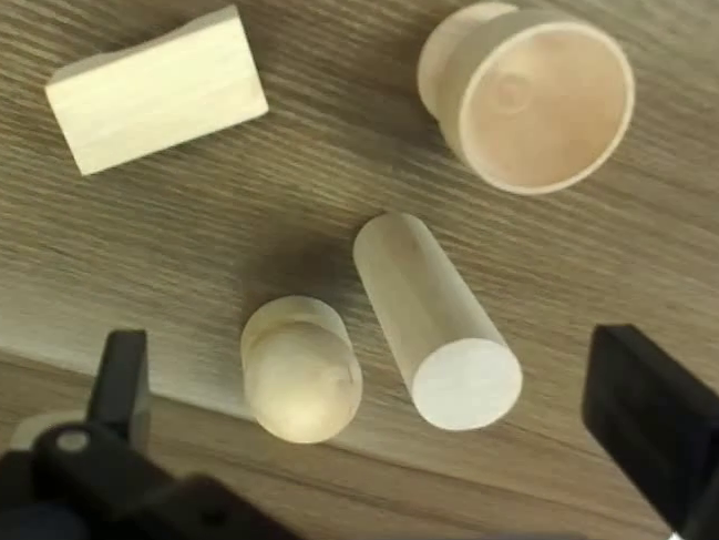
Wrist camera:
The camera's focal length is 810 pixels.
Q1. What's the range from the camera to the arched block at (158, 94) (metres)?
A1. ~0.241 m.

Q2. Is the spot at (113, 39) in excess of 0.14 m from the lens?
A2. Yes.

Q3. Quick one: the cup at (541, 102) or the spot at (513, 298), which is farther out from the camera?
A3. The spot at (513, 298).

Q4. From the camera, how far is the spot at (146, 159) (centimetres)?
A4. ~28.1 cm.

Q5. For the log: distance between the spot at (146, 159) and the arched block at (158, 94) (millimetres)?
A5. ~45 mm.

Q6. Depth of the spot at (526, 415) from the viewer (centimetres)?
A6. ~35.8 cm.

